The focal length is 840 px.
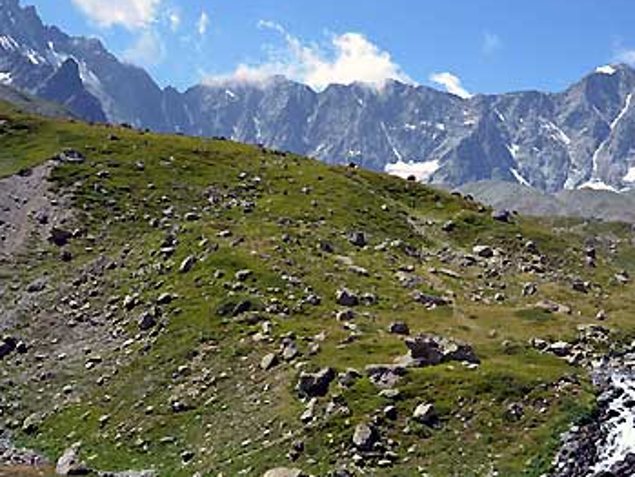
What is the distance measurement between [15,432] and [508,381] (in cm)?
4630

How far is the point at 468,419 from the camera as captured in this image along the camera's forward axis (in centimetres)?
7066

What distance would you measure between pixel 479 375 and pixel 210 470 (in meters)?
25.8

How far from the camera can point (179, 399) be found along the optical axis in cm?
8061

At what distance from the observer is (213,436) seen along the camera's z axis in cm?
7413

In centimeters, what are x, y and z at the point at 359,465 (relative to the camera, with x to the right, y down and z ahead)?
(335, 1817, 6642)

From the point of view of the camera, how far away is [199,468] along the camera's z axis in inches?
2737

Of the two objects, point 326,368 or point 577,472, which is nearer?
point 577,472

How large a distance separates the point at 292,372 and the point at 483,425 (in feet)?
63.7

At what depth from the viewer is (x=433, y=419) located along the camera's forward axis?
7118cm

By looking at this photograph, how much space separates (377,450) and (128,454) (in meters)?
22.2

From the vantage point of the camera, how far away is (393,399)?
242ft

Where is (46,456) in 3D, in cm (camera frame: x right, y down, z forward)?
(-2366, 1922, 7611)

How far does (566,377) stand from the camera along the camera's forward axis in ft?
249

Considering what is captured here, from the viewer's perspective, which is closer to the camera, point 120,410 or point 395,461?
point 395,461

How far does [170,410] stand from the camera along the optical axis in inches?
3135

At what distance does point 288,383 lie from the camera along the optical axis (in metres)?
78.1

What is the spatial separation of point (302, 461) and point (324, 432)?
3815 mm

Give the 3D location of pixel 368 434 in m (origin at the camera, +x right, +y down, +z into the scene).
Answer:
(4.20, 16.14, 68.37)

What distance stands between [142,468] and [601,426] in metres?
38.5
